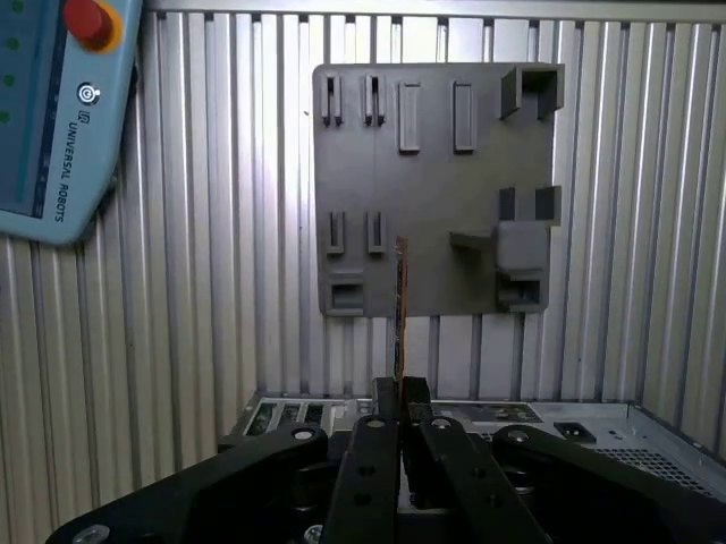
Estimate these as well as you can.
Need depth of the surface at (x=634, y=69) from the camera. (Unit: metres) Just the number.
0.386

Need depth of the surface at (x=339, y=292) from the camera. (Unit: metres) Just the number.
0.387

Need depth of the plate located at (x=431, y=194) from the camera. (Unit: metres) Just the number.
0.387

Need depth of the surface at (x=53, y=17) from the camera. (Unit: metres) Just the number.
0.337

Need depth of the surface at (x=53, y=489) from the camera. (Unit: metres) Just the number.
0.421

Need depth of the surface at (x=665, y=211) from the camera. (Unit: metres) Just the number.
0.399

